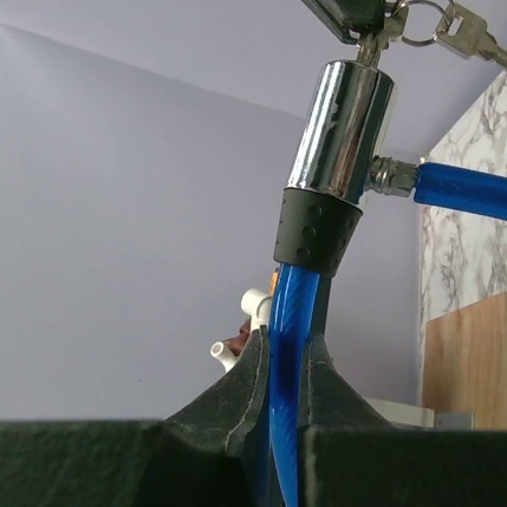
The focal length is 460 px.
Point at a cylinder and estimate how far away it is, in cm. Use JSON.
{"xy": [346, 124], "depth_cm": 12.8}
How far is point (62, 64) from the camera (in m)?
0.90
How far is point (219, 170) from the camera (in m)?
0.92
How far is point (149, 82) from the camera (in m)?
0.94
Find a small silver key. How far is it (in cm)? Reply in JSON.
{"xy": [472, 39], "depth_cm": 15.7}
